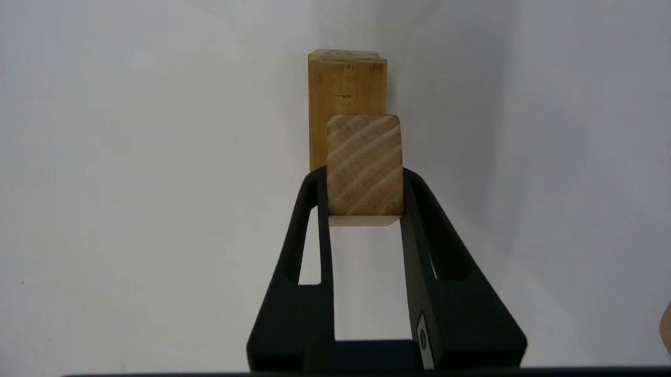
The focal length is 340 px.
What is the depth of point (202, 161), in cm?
19.7
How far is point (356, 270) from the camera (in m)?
0.225
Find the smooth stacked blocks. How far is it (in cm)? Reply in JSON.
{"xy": [346, 89], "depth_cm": 12.7}
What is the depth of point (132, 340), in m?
0.283
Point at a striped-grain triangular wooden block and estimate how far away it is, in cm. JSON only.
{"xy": [365, 165], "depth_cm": 10.9}
